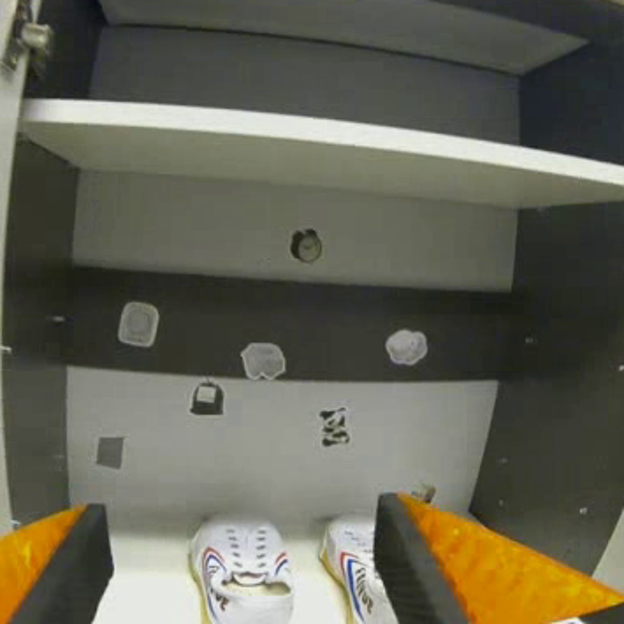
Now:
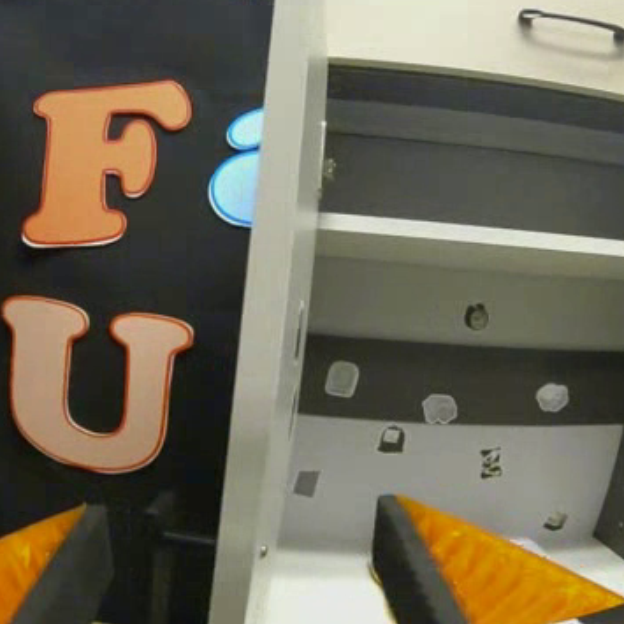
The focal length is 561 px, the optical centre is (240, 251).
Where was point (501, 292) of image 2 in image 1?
[337, 216]
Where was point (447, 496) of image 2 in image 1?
[287, 468]
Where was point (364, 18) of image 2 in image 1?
out of view
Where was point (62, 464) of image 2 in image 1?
out of view
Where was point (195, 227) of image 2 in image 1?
out of view
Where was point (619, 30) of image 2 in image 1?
out of view
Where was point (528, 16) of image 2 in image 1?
out of view
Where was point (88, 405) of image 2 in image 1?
out of view
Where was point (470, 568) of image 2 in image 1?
on the gripper
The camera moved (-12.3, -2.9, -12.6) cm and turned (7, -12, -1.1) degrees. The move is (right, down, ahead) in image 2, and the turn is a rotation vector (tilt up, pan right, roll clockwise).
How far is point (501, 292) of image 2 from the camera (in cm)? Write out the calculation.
In image 1: (337, 216)
Lens distortion: too large to triangulate
Estimated depth ≈ 69.3 cm
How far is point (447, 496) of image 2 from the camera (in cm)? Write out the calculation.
In image 1: (287, 468)
Lens distortion: too large to triangulate
Estimated depth ≈ 67.7 cm
